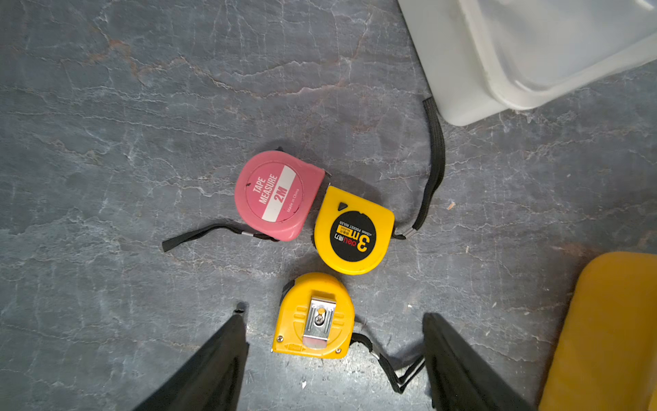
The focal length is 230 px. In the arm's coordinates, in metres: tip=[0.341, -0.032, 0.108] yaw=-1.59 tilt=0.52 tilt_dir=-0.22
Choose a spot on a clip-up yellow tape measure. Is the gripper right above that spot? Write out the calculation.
Clip-up yellow tape measure: pixel (312, 316)
Where the gripper would land: (319, 274)
Error right in the image ~ -0.005 m
Error up in the image ~ -0.026 m
Image right, in the arm's axes = (cos(yaw), sin(yaw)) = (cos(-1.59), sin(-1.59)) = (-0.019, -1.000)
Image up, in the arm's axes = (-sin(yaw), cos(yaw)) = (1.000, -0.019)
Move = error right * image right + error up * image up = -0.005 * (-0.019, -1.000) + (-0.026) * (1.000, -0.019) = (-0.026, 0.005) m
Target = tip + move = (0.341, -0.032) + (-0.026, 0.005) = (0.315, -0.027) m
Length of the move = sqrt((-0.026)**2 + 0.005**2) = 0.026 m
Lined up (within 0.02 m)? 0.026 >= 0.02, so no
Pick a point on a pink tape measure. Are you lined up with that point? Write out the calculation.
Pink tape measure: pixel (275, 195)
Where the gripper would land: (319, 274)
Error right in the image ~ -0.033 m
Error up in the image ~ 0.056 m
Image right, in the arm's axes = (cos(yaw), sin(yaw)) = (cos(-1.59), sin(-1.59)) = (-0.019, -1.000)
Image up, in the arm's axes = (-sin(yaw), cos(yaw)) = (1.000, -0.019)
Move = error right * image right + error up * image up = -0.033 * (-0.019, -1.000) + 0.056 * (1.000, -0.019) = (0.057, 0.032) m
Target = tip + move = (0.341, -0.032) + (0.057, 0.032) = (0.398, 0.000) m
Length of the move = sqrt(0.057**2 + 0.032**2) = 0.065 m
Lined up (within 0.02 m)? 0.065 >= 0.02, so no
